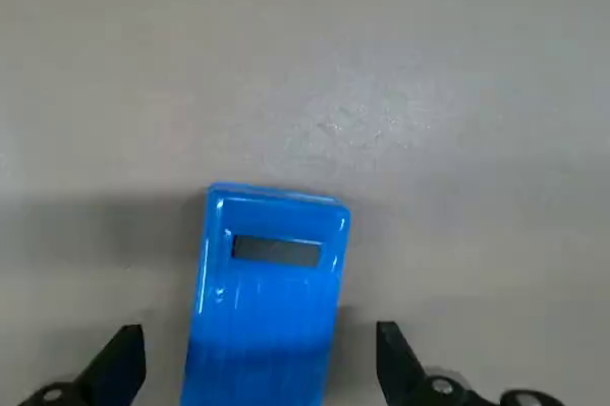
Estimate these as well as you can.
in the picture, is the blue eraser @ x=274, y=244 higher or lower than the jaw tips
higher
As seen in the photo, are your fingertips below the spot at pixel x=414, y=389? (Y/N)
N
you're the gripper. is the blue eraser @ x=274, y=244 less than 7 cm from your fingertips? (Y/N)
Y
